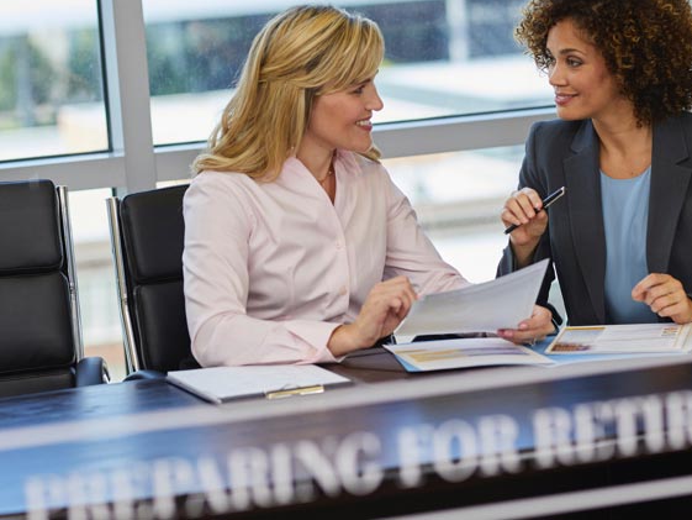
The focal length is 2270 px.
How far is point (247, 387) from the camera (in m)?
3.487
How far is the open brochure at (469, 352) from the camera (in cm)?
370.3
